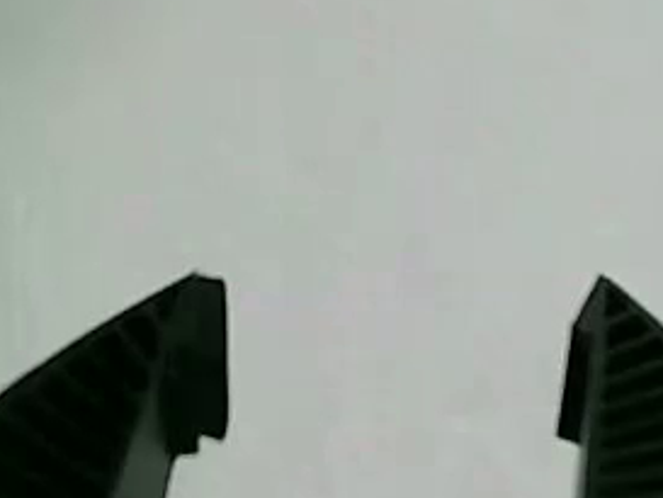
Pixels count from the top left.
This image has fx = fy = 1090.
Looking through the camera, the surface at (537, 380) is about two hundred forty-three millimetres away.
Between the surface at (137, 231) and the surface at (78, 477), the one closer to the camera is the surface at (78, 477).
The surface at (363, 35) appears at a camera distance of two hundred thirty millimetres.
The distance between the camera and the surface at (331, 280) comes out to two hundred thirty-nine millimetres.
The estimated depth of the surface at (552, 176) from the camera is two hundred thirty-six millimetres.
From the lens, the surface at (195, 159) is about two hundred thirty-four millimetres away.
